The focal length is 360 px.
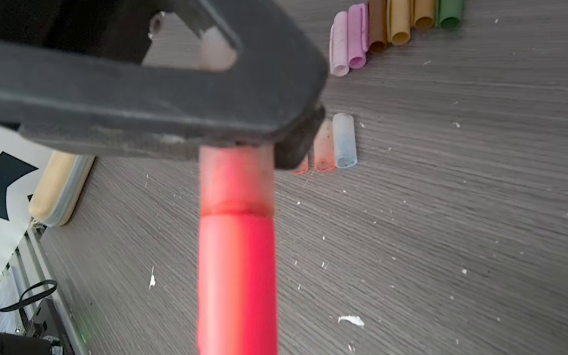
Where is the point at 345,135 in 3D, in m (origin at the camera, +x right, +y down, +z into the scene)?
(0.041, -0.028, 0.264)

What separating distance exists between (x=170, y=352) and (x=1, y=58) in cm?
28.6

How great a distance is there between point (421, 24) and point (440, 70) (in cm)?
4.1

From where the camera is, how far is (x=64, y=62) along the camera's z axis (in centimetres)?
5.7

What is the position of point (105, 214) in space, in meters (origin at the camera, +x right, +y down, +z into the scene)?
(-0.237, 0.046, 0.447)

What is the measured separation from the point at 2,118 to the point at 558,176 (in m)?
0.229

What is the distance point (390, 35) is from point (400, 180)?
110 millimetres

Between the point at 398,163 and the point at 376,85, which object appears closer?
the point at 398,163

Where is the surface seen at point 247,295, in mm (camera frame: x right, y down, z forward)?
(-7, 19, 60)

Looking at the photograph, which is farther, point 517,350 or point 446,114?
point 446,114

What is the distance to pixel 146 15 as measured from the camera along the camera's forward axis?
0.311 ft

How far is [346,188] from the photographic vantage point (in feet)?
0.853

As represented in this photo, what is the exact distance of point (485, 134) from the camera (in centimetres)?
22.4

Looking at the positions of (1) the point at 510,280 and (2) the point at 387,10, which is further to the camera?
(2) the point at 387,10

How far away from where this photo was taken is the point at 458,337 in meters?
0.189

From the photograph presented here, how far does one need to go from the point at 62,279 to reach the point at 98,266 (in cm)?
8.7

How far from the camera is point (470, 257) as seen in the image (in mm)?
201

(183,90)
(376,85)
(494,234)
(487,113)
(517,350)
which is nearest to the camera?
(183,90)

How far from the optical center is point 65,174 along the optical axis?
0.489m

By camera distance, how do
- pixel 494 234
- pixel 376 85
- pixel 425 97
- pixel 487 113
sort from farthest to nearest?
pixel 376 85 → pixel 425 97 → pixel 487 113 → pixel 494 234

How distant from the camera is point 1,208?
1.814 ft

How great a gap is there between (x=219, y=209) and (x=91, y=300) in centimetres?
40.6

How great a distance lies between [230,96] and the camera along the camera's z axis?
0.060 m
